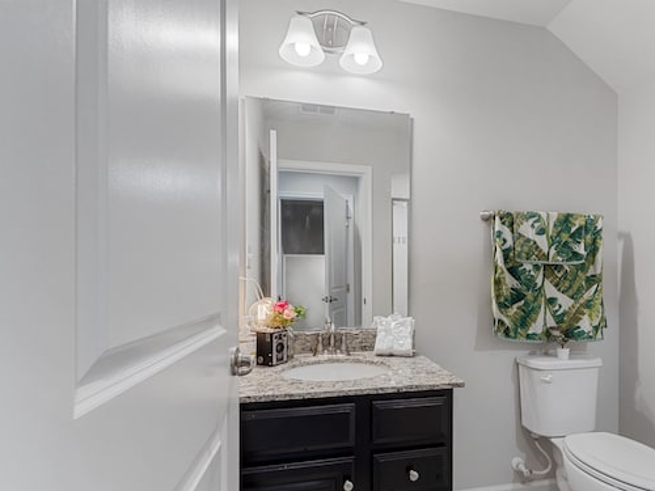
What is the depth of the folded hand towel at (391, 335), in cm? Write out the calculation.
Opposite edges: (394, 314), (394, 356)
True size: about 18.7 cm
Size in the image = 356 - 314 = 42 px
Focal length: about 380 px
Depth = focal length * true size / size in the image = 380 * 18.7 / 42 = 169.2 cm
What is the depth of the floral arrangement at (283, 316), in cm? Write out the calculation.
Opposite edges: (266, 314), (305, 314)
True size: about 15.9 cm
Size in the image = 305 - 266 = 39 px
Depth = focal length * true size / size in the image = 380 * 15.9 / 39 = 154.9 cm
